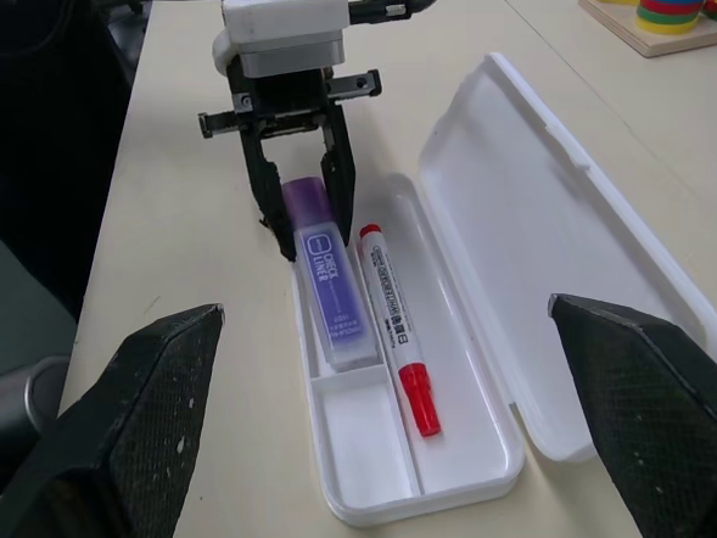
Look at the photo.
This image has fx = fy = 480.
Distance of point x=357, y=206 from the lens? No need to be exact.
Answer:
13 inches
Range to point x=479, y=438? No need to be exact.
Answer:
9 inches
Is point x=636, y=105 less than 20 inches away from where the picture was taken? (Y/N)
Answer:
Y
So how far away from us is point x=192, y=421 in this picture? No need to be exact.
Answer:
3 inches
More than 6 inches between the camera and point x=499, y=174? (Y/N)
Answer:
Y
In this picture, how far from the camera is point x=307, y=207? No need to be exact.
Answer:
11 inches
